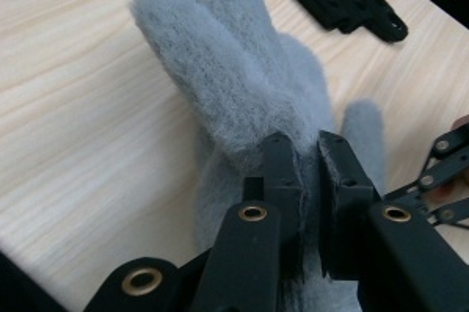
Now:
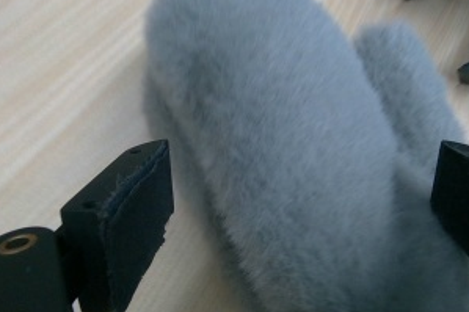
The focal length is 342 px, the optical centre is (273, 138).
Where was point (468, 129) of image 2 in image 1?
hidden
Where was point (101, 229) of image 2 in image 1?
on the gripper
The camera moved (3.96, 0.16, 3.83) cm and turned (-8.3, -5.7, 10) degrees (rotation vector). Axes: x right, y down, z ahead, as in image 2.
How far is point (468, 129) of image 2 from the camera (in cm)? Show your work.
Match in image 1: hidden, so can't triangulate
Estimated depth ≈ 19.9 cm
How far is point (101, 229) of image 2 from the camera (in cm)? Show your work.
Match in image 1: it moves with the camera, so can't triangulate
Estimated depth ≈ 6.2 cm
